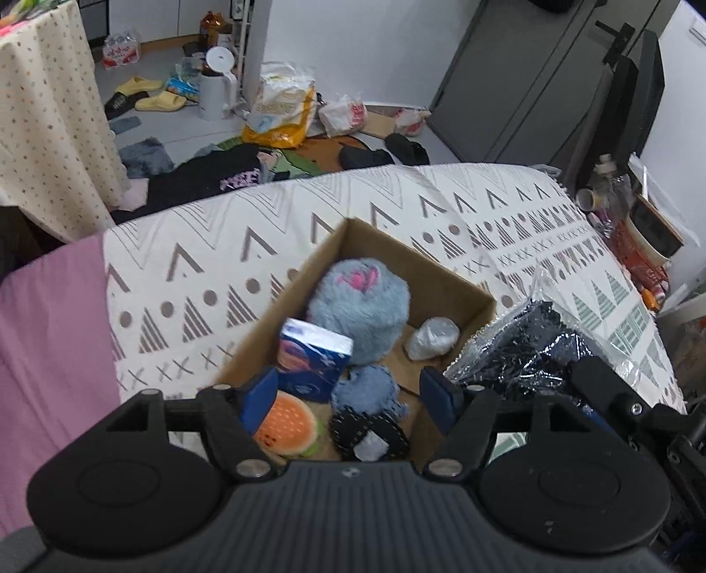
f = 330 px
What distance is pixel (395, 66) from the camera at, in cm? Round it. Depth: 117 cm.
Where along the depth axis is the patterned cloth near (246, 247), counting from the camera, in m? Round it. I'd say 0.34 m.
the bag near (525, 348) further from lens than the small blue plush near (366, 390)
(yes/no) No
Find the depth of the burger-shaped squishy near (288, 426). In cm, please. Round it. That's 23 cm.
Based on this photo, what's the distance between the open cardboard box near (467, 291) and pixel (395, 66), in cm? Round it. It comes to 134 cm.
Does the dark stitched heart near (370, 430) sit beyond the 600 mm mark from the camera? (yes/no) No
